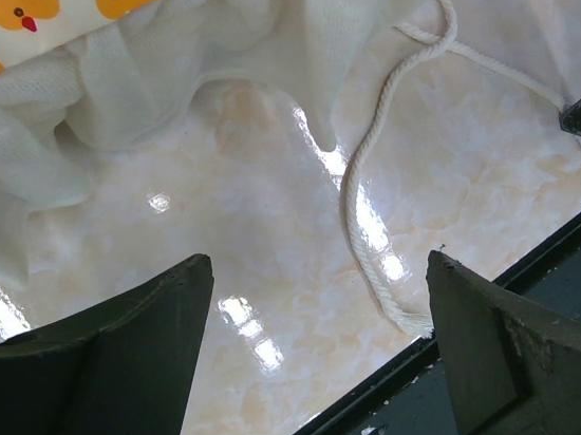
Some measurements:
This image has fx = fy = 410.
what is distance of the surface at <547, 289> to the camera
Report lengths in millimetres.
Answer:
279 millimetres
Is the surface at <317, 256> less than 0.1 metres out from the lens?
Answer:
no
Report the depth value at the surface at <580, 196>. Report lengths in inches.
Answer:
11.2 inches
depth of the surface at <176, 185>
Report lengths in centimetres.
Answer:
21.8 centimetres
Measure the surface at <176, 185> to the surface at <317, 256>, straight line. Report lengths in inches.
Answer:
3.4 inches
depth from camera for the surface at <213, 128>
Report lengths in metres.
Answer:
0.221 metres
